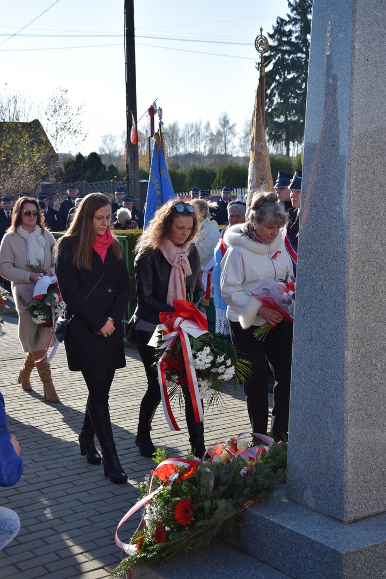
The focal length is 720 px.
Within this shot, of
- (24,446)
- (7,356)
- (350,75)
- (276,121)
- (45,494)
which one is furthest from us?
(276,121)

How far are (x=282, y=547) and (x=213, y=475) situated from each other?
50cm

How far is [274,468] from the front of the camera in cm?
386

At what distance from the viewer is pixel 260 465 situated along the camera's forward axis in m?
3.78

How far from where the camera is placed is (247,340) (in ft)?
17.5

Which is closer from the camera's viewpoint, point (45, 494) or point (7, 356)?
point (45, 494)

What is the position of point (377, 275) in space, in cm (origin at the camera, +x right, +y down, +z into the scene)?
(86, -6, 337)

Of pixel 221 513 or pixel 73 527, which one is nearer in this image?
pixel 221 513

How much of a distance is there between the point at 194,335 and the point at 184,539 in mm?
1783

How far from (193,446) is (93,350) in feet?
3.46

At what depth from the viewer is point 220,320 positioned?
26.0 feet

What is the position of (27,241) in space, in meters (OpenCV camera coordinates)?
(-1.77, -0.51, 7.71)

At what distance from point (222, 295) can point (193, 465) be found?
1952mm

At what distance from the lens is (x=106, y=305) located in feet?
17.9

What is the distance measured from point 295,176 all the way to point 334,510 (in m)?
5.91

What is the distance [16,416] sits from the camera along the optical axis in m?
7.02

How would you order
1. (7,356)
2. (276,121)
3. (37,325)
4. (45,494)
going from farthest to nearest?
(276,121) > (7,356) > (37,325) > (45,494)

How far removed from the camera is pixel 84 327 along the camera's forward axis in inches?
212

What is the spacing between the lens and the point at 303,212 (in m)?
3.52

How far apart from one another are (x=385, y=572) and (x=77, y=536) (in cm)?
195

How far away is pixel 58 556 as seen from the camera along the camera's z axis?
4.12m

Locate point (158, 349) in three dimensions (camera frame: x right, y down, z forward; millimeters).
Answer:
(-246, 429, 5129)

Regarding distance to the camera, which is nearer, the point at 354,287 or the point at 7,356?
the point at 354,287
